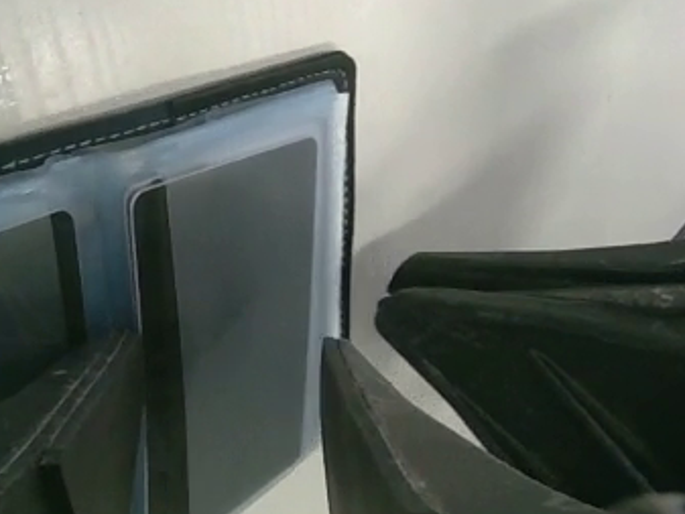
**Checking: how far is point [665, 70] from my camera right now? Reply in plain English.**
Maybe 39.0 centimetres.

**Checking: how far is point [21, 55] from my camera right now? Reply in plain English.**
Maybe 12.4 centimetres.

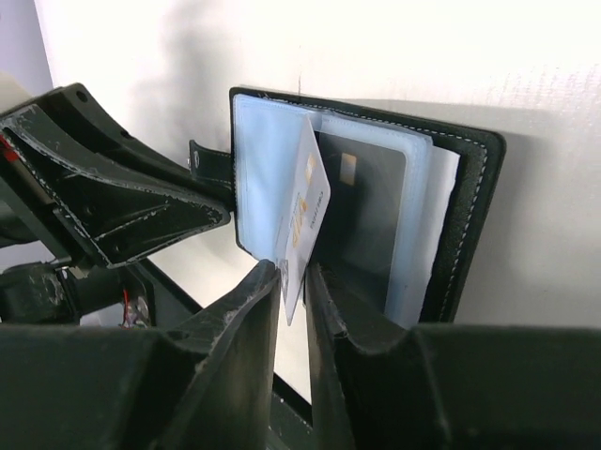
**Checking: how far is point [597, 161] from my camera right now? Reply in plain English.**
Maybe 10.0 centimetres.

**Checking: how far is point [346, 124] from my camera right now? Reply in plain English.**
Maybe 13.0 centimetres.

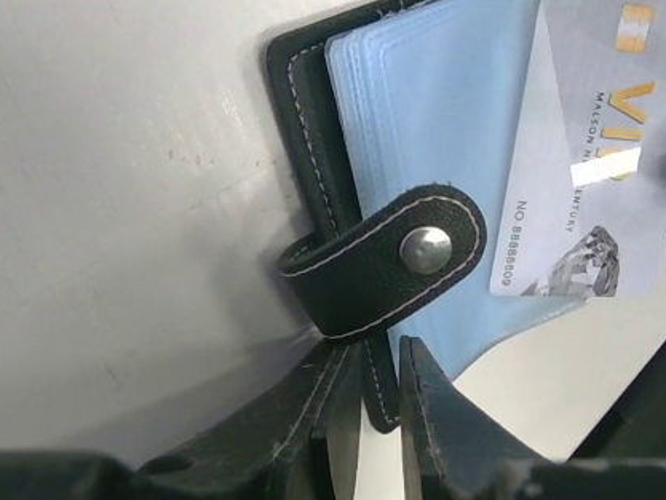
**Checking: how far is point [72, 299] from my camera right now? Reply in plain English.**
Maybe 11.1 centimetres.

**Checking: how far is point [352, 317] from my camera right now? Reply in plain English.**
Maybe 12.1 centimetres.

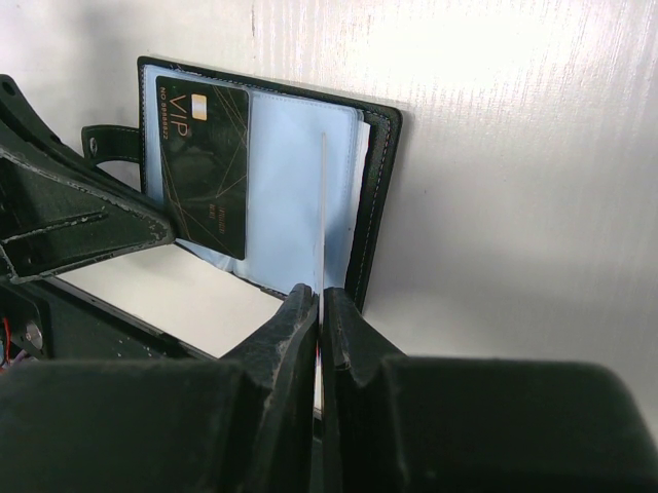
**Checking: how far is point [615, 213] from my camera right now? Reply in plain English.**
Maybe 12.8 centimetres.

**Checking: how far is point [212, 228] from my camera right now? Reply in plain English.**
Maybe 21.3 centimetres.

